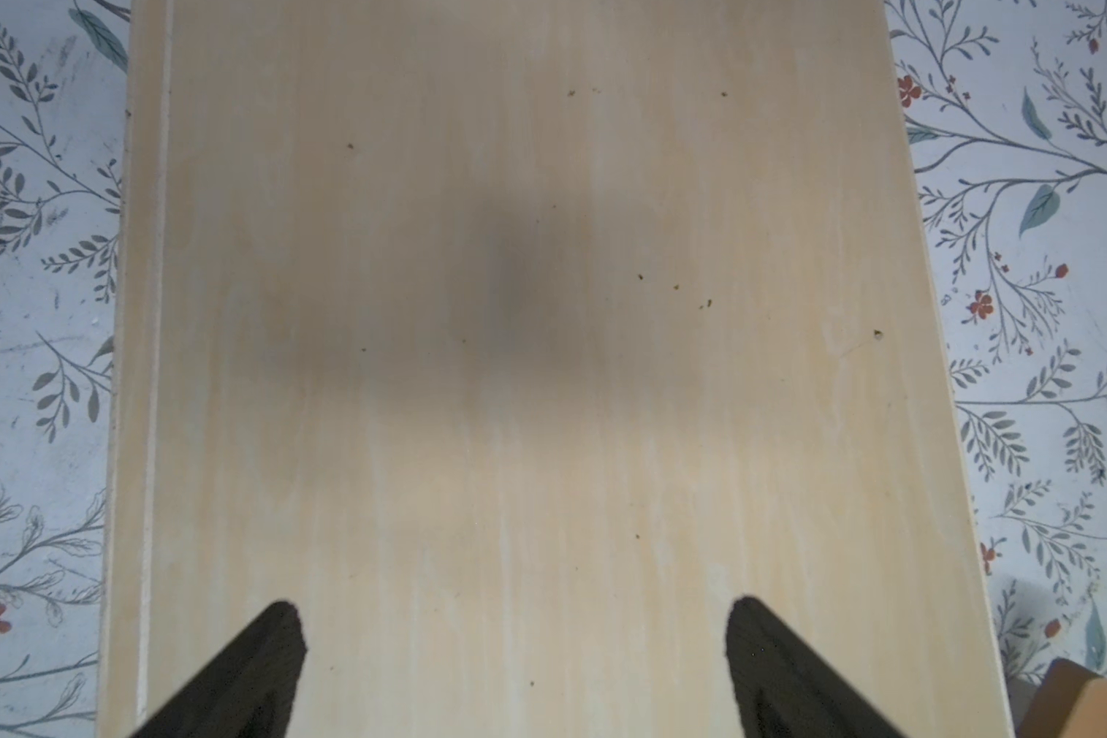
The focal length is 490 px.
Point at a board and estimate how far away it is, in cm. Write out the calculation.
Pixel: (533, 384)
Opposite edges: (116, 344), (941, 345)
Size in the image = sqrt((941 - 116)**2 + (345 - 344)**2) = 825 px
Physical size ~ 29.7 cm
Distance from the camera = focal length * physical size / size in the image = 490 * 29.7 / 825 = 17.6 cm
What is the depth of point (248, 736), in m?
0.08
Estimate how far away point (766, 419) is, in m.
0.18
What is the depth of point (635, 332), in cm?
17.9
